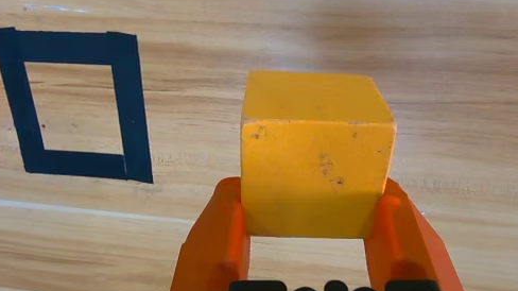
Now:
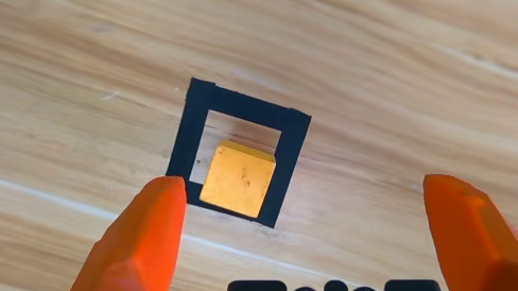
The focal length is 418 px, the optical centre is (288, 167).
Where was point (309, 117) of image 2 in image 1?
[134, 37]
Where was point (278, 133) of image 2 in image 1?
[109, 69]
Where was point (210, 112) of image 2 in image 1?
[27, 64]
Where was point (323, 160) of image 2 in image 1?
[174, 89]
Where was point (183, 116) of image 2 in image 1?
[3, 77]
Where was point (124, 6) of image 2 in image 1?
out of view
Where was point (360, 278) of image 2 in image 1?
hidden
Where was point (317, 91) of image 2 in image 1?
out of view
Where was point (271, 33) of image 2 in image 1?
out of view
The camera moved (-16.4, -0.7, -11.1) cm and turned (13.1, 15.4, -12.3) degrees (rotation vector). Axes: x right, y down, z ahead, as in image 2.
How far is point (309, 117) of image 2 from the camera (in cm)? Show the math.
Match in image 1: (134, 37)
Lens distortion: small
Corrected for the turn = (134, 37) rotated by (-13.1, -15.4, 12.3) degrees = (29, 81)
Parallax in x = 29 - 309 = -280 px
Pixels from centre = 29 - 288 = -259 px
Depth = (focal length * move right - pixels from centre * move ahead) / parallax = (418 * (-16.4) - (-259) * (-11.1)) / (-280) = (-6855.2 - 2874.9) / (-280) = -9730.1 / (-280) = 34.8 cm
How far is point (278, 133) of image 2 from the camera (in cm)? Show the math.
Match in image 1: (109, 69)
Lens distortion: small
Corrected for the turn = (109, 69) rotated by (-13.1, -15.4, 12.3) degrees = (-14, 106)
Parallax in x = -14 - 278 = -292 px
Pixels from centre = -14 - 288 = -302 px
Depth = (focal length * move right - pixels from centre * move ahead) / parallax = (418 * (-16.4) - (-302) * (-11.1)) / (-292) = (-6855.2 - 3352.2) / (-292) = -10207.4 / (-292) = 35.0 cm
